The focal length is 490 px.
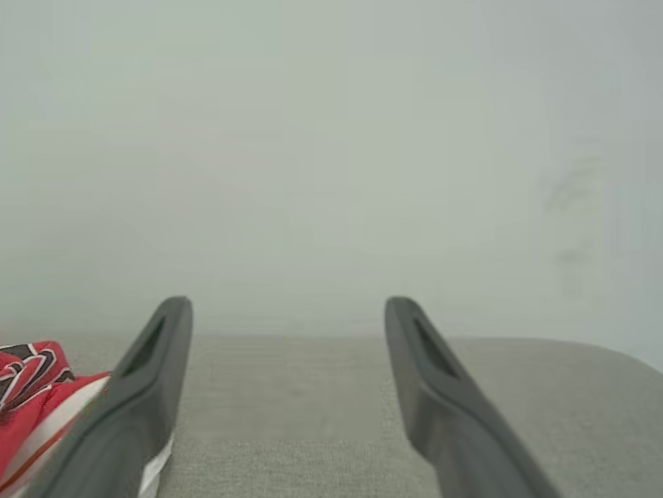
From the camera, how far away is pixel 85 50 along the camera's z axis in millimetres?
537

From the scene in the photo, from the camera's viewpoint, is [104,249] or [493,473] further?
[104,249]

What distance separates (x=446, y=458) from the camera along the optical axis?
77 millimetres

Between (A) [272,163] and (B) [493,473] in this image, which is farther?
(A) [272,163]

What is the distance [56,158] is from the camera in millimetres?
570

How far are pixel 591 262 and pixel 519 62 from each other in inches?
10.53

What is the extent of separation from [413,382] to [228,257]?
0.556 m

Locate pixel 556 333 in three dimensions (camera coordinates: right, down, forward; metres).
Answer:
(0.304, 0.116, 0.681)

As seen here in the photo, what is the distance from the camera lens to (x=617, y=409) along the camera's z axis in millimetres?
380

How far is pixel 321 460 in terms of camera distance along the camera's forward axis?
29.5cm

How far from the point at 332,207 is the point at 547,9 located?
0.311 meters

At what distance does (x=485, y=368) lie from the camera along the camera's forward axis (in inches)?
16.49

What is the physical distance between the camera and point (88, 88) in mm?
550

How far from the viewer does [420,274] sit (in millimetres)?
644

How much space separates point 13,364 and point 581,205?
621mm

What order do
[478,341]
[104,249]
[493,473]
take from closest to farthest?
[493,473]
[478,341]
[104,249]

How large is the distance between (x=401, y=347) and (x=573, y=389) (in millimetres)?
368

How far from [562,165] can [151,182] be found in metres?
0.494

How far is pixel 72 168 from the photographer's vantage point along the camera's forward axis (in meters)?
0.575

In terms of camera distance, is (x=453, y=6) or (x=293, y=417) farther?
(x=453, y=6)

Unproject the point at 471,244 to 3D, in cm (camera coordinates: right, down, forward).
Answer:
(17.4, -0.5, 63.4)

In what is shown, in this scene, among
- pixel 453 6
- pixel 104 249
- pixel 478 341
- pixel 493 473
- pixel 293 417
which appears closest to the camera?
pixel 493 473

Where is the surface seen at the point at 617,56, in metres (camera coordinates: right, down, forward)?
(0.313, -0.211, 0.574)
